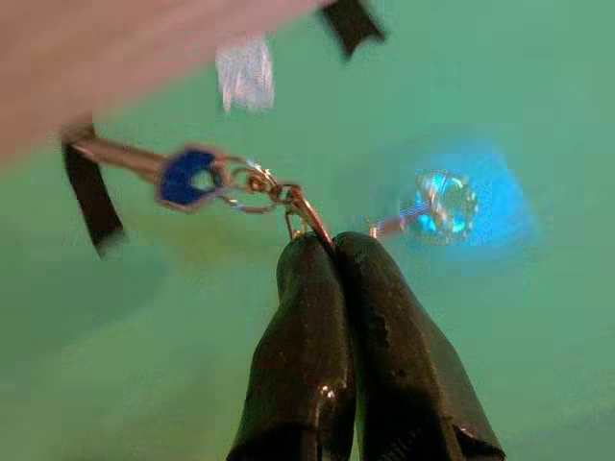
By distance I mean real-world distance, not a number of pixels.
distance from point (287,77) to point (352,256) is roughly 12 cm
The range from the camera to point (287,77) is 17 cm.
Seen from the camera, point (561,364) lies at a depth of 13 cm.
